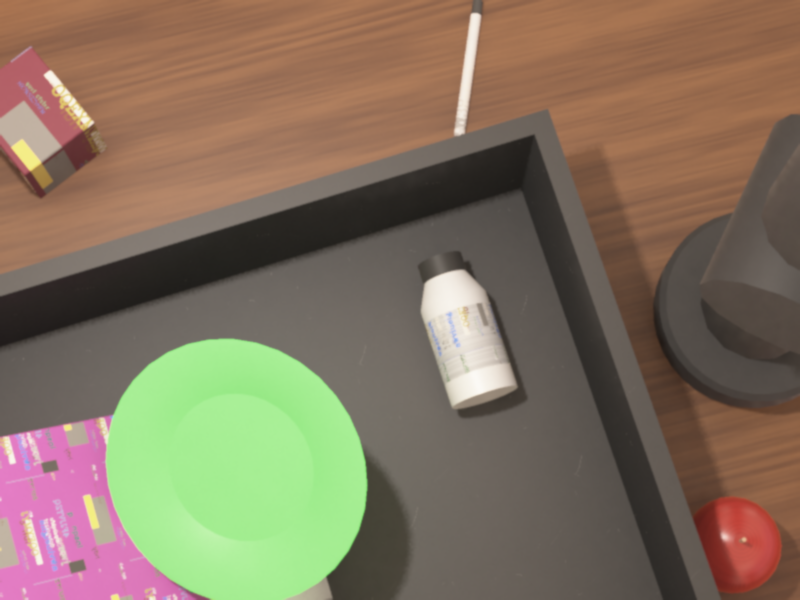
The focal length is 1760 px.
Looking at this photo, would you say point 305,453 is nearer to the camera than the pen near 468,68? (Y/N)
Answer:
Y
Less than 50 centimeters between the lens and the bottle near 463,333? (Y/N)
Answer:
N
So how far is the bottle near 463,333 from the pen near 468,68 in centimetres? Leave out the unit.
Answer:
19.7
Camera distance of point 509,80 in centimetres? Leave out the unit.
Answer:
120.5
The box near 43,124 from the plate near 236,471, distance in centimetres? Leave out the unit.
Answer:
26.9
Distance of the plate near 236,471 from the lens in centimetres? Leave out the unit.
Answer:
104.7
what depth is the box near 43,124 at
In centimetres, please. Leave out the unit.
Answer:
113.8
